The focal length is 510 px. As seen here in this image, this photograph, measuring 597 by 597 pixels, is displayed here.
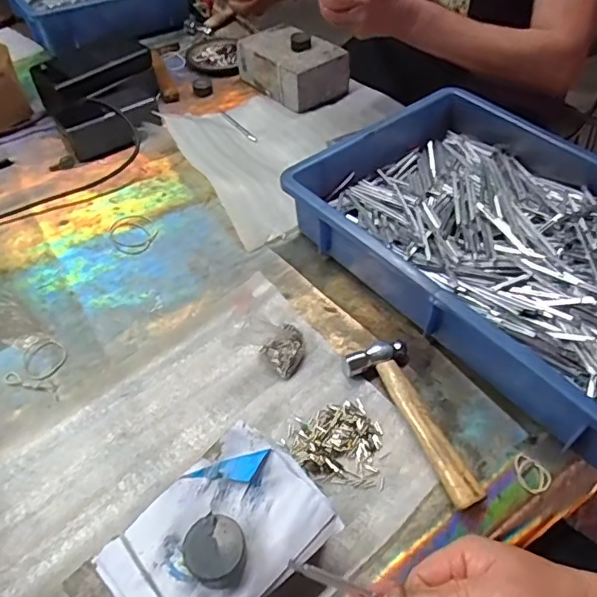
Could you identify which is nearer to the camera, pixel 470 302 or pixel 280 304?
pixel 470 302

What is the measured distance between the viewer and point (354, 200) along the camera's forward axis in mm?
570

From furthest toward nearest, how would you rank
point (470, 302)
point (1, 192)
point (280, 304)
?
point (1, 192) → point (280, 304) → point (470, 302)

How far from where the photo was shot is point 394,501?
0.40 m

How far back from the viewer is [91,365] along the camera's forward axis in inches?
18.57

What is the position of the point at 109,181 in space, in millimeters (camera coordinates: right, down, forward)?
(-242, -150, 652)

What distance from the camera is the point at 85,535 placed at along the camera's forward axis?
0.37 m

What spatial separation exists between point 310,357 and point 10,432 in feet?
0.86

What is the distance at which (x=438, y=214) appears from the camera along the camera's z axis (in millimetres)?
555

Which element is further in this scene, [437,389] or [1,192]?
[1,192]

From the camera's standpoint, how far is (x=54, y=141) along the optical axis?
0.69 m

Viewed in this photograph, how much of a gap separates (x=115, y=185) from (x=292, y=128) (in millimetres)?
251

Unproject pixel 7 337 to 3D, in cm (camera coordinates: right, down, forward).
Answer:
(-27.6, 3.7, 48.2)

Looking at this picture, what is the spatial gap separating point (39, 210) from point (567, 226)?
1.915 ft

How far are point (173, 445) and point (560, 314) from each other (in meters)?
0.35

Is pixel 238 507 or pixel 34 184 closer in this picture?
pixel 238 507

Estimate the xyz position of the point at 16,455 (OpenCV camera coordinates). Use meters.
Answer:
(-0.224, 0.125, 0.404)

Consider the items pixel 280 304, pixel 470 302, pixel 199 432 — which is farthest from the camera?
pixel 280 304

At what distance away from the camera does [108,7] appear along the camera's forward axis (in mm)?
826

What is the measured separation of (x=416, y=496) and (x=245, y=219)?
0.34 metres

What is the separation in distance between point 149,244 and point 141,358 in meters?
0.16

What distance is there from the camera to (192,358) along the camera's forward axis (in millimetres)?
473

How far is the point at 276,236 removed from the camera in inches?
22.97
